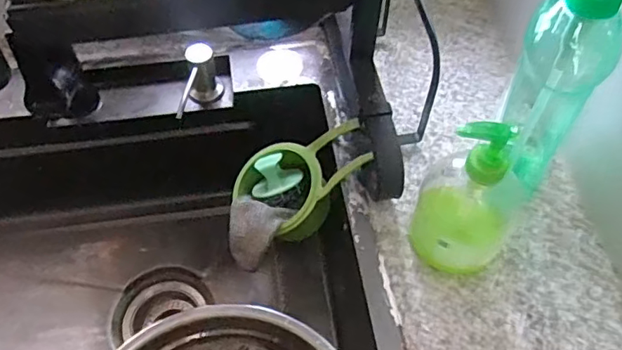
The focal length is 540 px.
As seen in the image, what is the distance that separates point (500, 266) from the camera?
0.506 m

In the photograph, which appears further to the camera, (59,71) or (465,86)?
(465,86)

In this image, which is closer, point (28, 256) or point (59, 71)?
point (59, 71)

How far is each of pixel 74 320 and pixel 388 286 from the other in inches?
16.92

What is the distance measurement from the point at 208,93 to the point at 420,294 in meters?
0.341

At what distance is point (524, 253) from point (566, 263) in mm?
39

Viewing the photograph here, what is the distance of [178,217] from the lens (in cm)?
75.9

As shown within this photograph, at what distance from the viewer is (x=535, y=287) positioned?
1.630ft

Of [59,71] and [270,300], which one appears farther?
[270,300]

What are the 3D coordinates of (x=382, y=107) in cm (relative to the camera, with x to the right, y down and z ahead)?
(6.7, -6.4, 51.0)

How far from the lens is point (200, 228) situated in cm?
75.1

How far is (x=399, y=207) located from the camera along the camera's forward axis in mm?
538

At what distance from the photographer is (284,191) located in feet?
2.000

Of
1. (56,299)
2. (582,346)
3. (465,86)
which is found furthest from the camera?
(56,299)

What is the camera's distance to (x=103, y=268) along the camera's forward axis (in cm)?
72.7

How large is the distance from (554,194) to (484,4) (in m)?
0.289

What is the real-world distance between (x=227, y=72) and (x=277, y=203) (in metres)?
0.172

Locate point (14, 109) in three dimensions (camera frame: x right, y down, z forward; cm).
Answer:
(-33.9, -7.4, 61.4)

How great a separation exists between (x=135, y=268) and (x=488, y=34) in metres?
0.554

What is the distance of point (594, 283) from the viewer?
0.499 m

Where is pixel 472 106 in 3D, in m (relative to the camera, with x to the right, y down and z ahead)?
(0.182, -0.077, 0.613)

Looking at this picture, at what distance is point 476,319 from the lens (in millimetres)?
478

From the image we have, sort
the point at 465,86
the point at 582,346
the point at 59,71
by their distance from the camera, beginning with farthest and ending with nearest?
the point at 465,86 > the point at 59,71 > the point at 582,346
